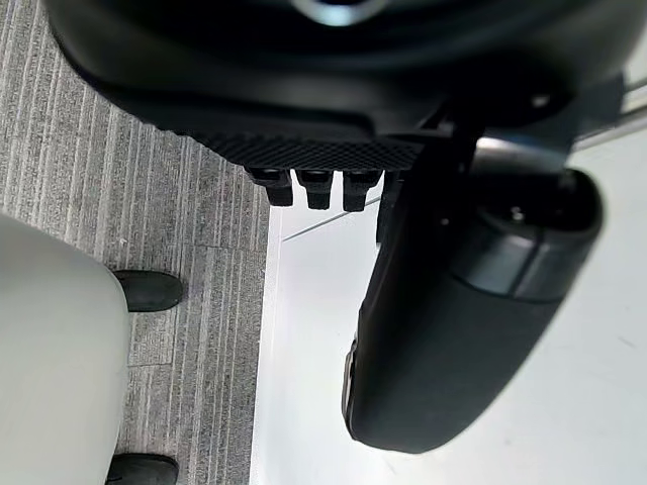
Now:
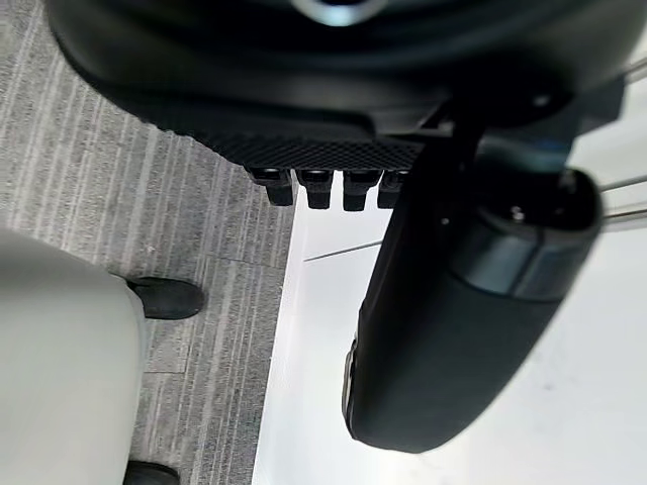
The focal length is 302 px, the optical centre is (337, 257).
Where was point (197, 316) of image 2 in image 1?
[179, 306]
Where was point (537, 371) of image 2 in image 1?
hidden
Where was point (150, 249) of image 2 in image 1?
[121, 241]
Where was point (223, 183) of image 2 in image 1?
[192, 167]
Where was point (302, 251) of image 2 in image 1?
[280, 230]
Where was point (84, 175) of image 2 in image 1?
[44, 169]
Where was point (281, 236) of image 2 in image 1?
[258, 219]
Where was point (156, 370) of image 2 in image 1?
[142, 363]
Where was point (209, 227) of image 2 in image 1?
[182, 214]
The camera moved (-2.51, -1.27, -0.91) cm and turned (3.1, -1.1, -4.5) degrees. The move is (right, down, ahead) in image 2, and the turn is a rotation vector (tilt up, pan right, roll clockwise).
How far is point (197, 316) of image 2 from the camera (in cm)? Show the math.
Match in image 1: (179, 306)
Lens distortion: small
Corrected for the turn = (179, 306) rotated by (-3.1, 1.1, 4.5) degrees = (181, 310)
Disparity in x = 181 − 197 = -16 px
Pixels from centre = 181 − 337 = -156 px
Depth = (focal length × move right − pixels from centre × move ahead) / disparity = (302 × (-2.51) − (-156) × (-0.91)) / (-16) = (-758.02 − 141.96) / (-16) = -899.98 / (-16) = 56.2 cm
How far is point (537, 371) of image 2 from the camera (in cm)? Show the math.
Match in image 1: hidden, so can't triangulate
Depth ≈ 15.8 cm
